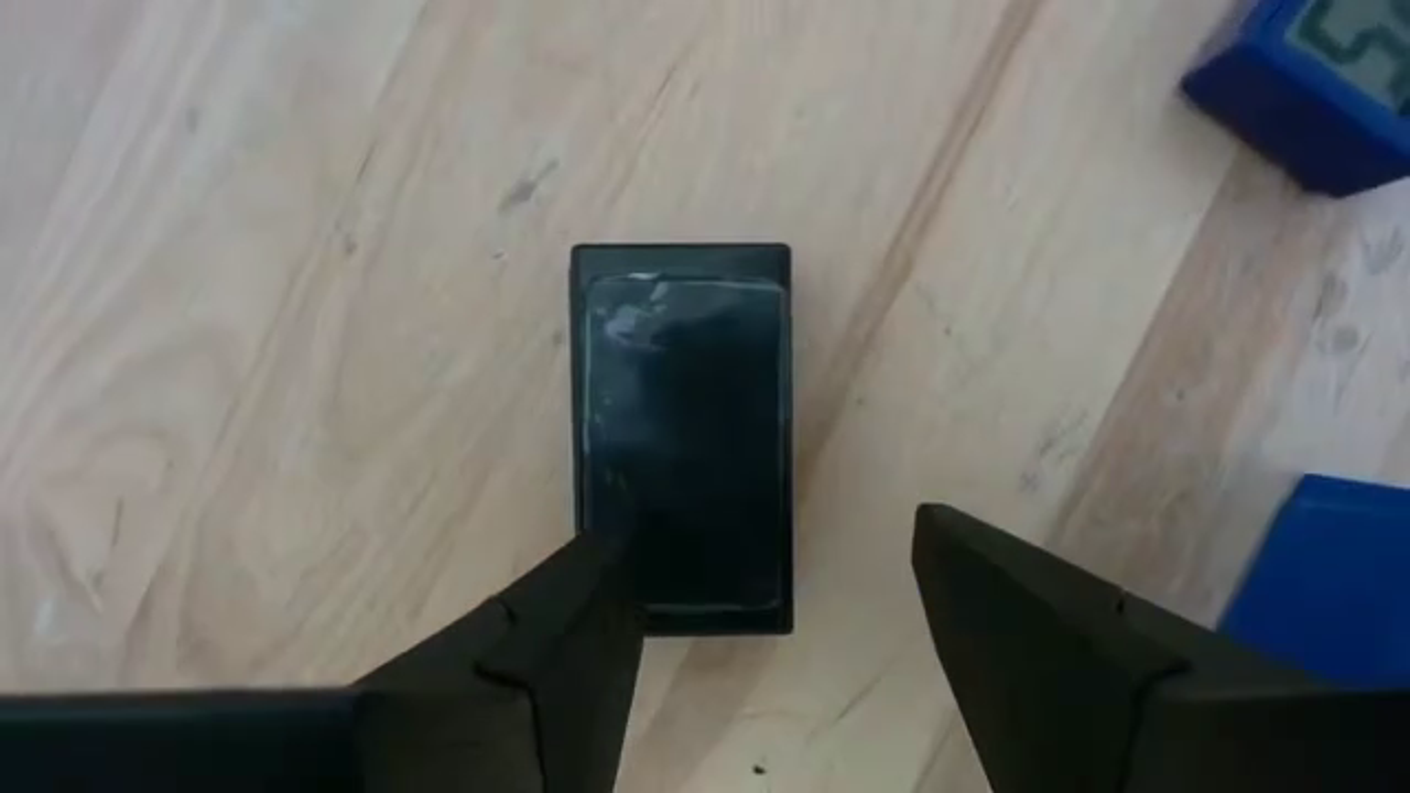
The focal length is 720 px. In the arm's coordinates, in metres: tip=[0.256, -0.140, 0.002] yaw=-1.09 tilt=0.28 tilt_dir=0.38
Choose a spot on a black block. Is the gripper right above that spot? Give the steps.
Black block: pixel (681, 437)
Where the gripper would land: (777, 529)
Gap right in the image ≈ -0.014 m
Gap up in the image ≈ 0.015 m
Image right, in the arm's axes = (cos(yaw), sin(yaw)) = (cos(-1.09), sin(-1.09)) = (0.462, -0.887)
Image up, in the arm's axes = (-sin(yaw), cos(yaw)) = (0.887, 0.462)
Move = gap right × image right + gap up × image up = -0.014 × (0.462, -0.887) + 0.015 × (0.887, 0.462) = (0.007, 0.019) m
Target = tip + move = (0.256, -0.140) + (0.007, 0.019) = (0.263, -0.121) m
Length of the move = √(0.007² + 0.019²) = 0.02025 m
Lined up (within 0.02 m)? 0.02025 ≥ 0.02, so no
